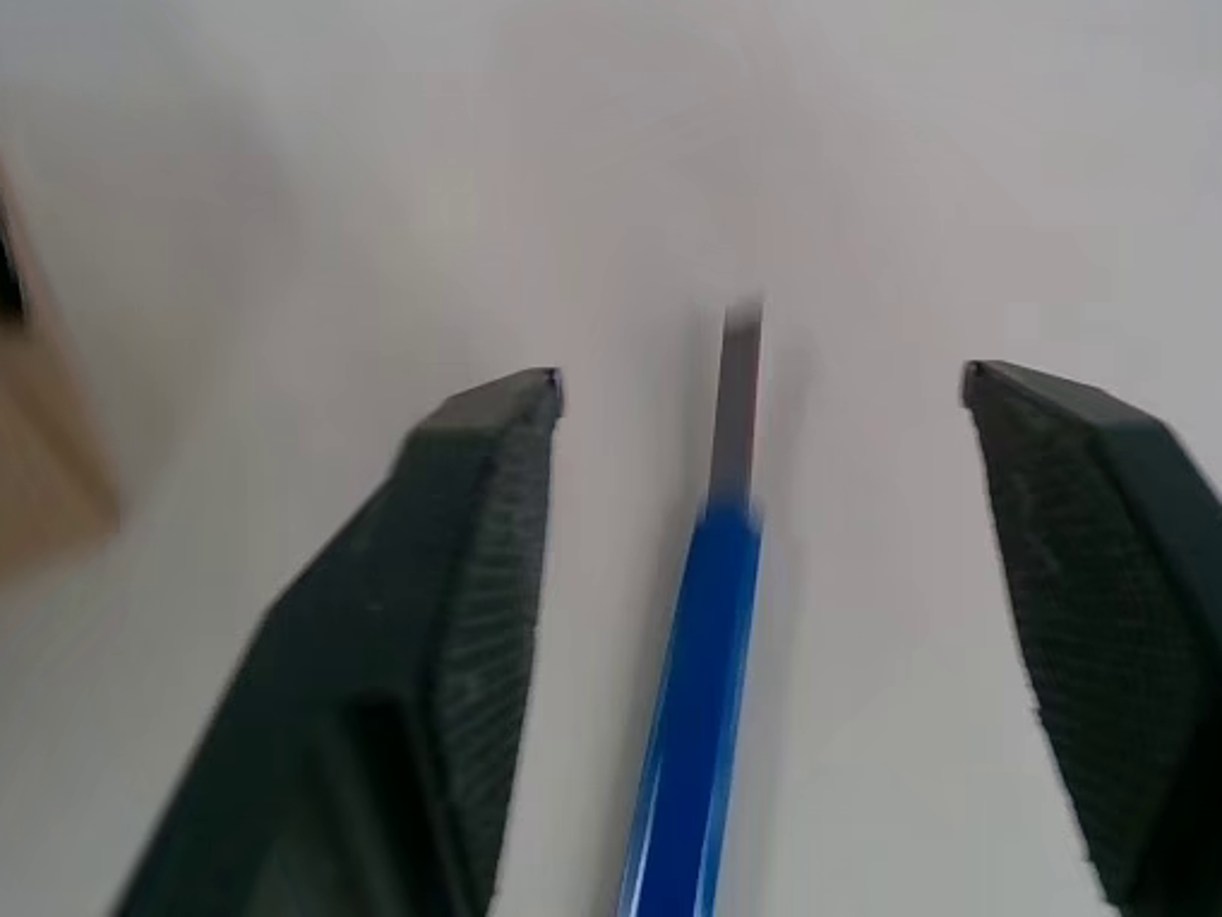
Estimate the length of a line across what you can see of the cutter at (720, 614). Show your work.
Physical size ≈ 1.3 cm
Endpoints: (676, 608), (752, 619)
Size in pixels = √((752 − 676)² + (619 − 608)²) = 77 px
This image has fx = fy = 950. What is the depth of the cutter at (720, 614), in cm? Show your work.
Distance = focal length × physical size / size in pixels = 950 × 1.3 / 77 = 16.0 cm
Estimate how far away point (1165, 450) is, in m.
0.07
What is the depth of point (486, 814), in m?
0.07
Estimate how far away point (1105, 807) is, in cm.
7.0
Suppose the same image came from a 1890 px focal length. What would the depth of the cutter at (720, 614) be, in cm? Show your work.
Distance = focal length × physical size / size in pixels = 1890 × 1.3 / 77 = 31.9 cm
